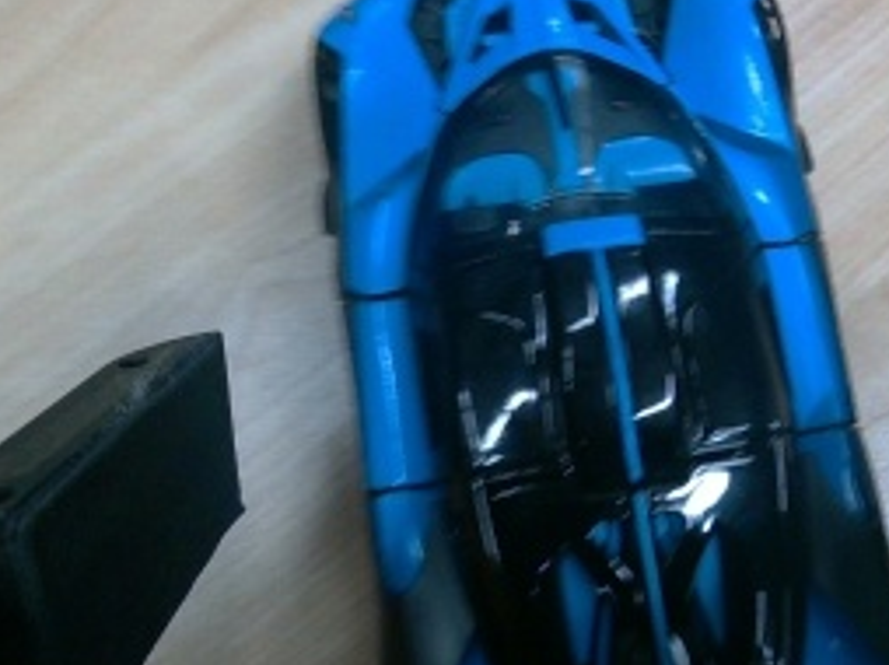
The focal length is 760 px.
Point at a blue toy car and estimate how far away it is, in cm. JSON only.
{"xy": [649, 610], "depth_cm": 7.8}
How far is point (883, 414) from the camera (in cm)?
11.7
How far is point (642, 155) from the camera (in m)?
0.097
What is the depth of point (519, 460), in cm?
8.8
